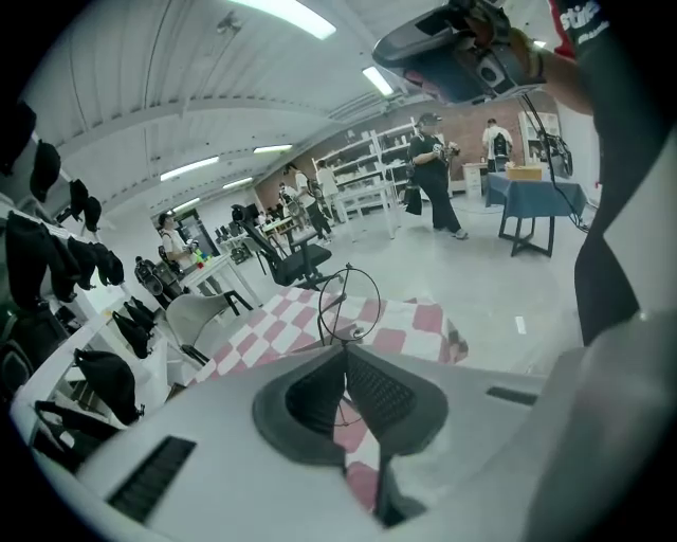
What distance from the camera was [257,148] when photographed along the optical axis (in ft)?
9.96

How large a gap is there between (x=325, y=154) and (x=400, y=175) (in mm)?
2278

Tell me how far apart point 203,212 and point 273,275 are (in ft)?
19.11

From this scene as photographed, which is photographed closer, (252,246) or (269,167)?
(252,246)

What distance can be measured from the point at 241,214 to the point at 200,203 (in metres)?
5.82

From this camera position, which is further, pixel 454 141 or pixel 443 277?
pixel 454 141

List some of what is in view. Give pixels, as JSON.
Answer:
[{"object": "thin wire glasses", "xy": [349, 306]}]

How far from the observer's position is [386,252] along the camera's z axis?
81.27 inches

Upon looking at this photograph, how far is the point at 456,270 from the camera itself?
1312 millimetres

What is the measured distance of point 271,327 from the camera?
0.49m

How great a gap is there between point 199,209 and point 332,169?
196.08 inches

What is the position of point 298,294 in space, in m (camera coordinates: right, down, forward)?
(-0.166, 0.106, 0.609)

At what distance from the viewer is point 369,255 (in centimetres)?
215.1

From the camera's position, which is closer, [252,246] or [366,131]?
[252,246]

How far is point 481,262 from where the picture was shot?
1.25m

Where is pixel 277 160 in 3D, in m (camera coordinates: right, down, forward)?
(-2.228, -3.779, 4.773)

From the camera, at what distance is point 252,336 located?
480mm

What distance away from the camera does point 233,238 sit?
13.913 feet
